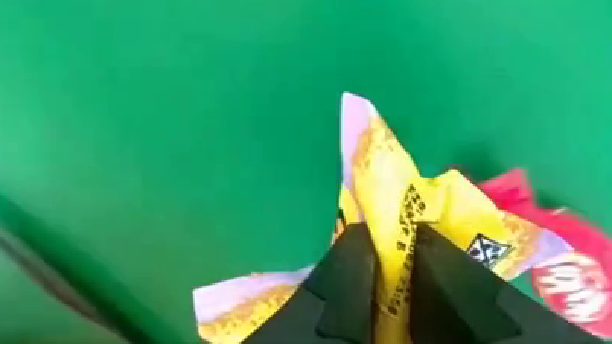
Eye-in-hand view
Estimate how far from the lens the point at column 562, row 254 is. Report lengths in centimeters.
That's 15.3 cm.

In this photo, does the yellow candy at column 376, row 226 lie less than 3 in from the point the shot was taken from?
no

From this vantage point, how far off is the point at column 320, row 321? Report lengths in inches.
The point at column 320, row 321 sits about 2.5 in away.

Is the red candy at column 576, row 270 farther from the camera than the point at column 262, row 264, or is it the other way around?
Farther: the point at column 262, row 264

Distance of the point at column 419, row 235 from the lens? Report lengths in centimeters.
About 9.6 cm from the camera.

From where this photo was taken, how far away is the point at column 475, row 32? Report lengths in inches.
6.1 in.

